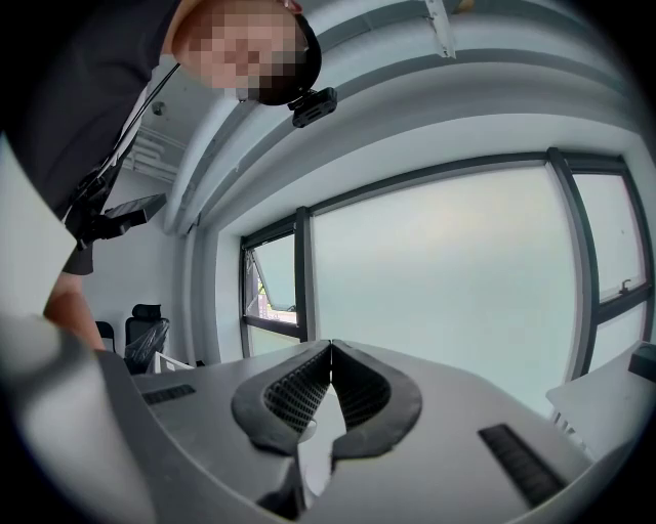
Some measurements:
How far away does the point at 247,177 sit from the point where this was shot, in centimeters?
98.7
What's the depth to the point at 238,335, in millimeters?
1374
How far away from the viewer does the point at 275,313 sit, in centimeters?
156.3
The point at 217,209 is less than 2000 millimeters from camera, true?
Yes.
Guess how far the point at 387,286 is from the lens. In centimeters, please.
80.4
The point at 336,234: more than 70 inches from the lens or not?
No.
